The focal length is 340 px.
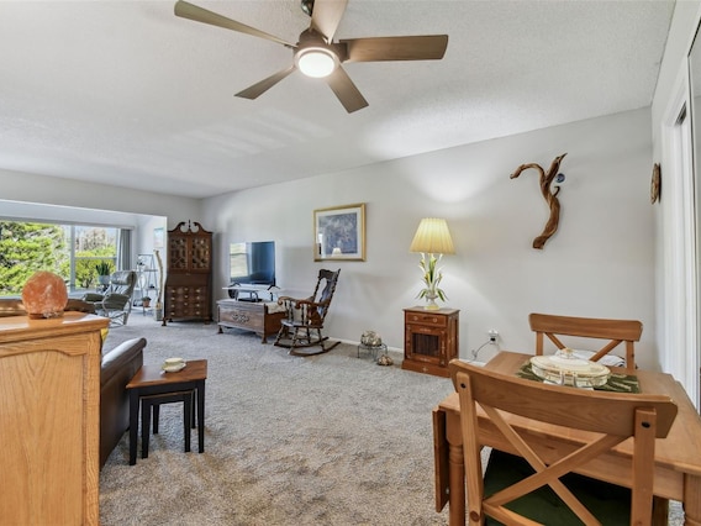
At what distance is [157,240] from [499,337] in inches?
289

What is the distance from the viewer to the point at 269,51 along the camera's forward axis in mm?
2165

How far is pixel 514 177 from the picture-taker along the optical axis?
3.49 meters

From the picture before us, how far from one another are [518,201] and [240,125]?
9.71 ft

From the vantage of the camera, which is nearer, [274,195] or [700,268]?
[700,268]

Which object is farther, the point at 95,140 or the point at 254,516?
the point at 95,140

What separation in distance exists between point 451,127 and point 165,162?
3681 millimetres

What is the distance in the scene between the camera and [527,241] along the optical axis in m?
3.48

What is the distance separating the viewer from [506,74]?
242cm

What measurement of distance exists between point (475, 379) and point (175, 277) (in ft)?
21.3

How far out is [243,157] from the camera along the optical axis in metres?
4.36

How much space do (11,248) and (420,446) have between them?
352 inches

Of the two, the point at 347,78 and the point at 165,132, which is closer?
the point at 347,78

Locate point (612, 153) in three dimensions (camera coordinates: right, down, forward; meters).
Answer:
(2.37, -0.99, 3.05)

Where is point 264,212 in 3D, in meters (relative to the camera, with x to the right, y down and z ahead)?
(-1.52, -0.89, 5.98)

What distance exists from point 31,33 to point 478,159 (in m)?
3.77

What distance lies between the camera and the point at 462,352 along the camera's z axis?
3.84 meters

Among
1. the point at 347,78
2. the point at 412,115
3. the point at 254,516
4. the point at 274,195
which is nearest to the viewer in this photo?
the point at 254,516

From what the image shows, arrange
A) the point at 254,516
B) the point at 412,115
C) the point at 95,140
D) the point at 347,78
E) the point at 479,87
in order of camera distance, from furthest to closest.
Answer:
1. the point at 95,140
2. the point at 412,115
3. the point at 479,87
4. the point at 347,78
5. the point at 254,516

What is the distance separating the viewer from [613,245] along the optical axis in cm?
305

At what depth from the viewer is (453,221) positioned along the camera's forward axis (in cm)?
393

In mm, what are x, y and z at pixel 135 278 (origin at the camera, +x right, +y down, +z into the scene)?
(-4331, 307, 6777)

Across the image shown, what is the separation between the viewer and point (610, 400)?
2.29 ft
